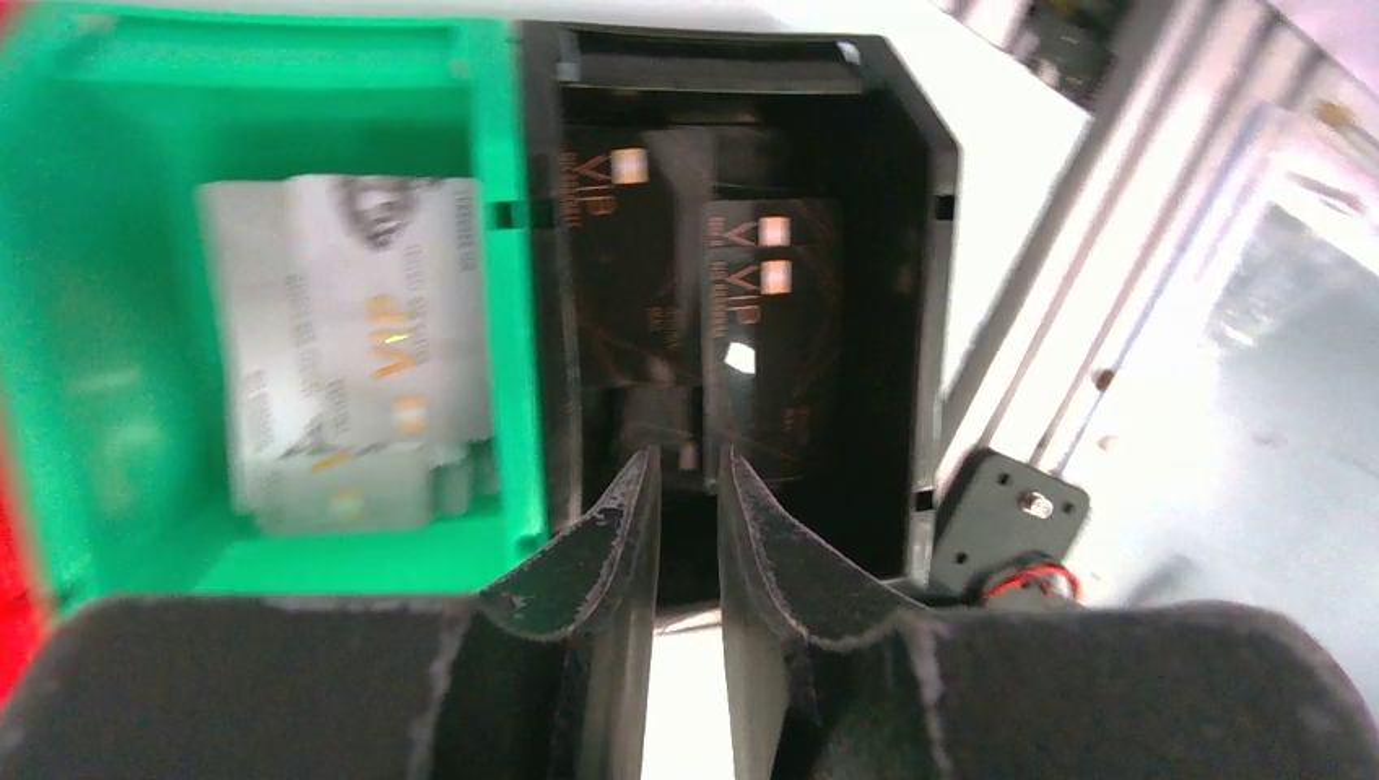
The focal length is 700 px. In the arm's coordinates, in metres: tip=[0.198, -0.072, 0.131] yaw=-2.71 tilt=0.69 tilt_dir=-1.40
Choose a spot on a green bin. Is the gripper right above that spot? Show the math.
Green bin: at (65, 325)
Going straight down, the gripper lands at: (631, 373)
Error right in the picture ≈ -0.146 m
Error up in the picture ≈ 0.028 m
Picture right, in the arm's axes = (cos(yaw), sin(yaw)) = (cos(-2.71), sin(-2.71)) = (-0.908, -0.418)
Picture up, in the arm's axes = (-sin(yaw), cos(yaw)) = (0.418, -0.908)
Move = error right * picture right + error up * picture up = -0.146 * (-0.908, -0.418) + 0.028 * (0.418, -0.908) = (0.144, 0.036) m
Target = tip + move = (0.198, -0.072) + (0.144, 0.036) = (0.342, -0.036) m
Distance to move = sqrt(0.144^2 + 0.036^2) = 0.148 m
Lined up (within 0.02 m)? 0.148 >= 0.02, so no
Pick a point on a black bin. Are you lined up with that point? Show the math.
Black bin: at (909, 244)
Going straight down, the gripper lands at: (631, 373)
Error right in the picture ≈ 0.078 m
Error up in the picture ≈ 0.045 m
Picture right, in the arm's axes = (cos(yaw), sin(yaw)) = (cos(-2.71), sin(-2.71)) = (-0.908, -0.418)
Picture up, in the arm's axes = (-sin(yaw), cos(yaw)) = (0.418, -0.908)
Move = error right * picture right + error up * picture up = 0.078 * (-0.908, -0.418) + 0.045 * (0.418, -0.908) = (-0.052, -0.073) m
Target = tip + move = (0.198, -0.072) + (-0.052, -0.073) = (0.146, -0.145) m
Distance to move = sqrt((-0.052)^2 + (-0.073)^2) = 0.090 m
Lined up (within 0.02 m)? 0.090 >= 0.02, so no
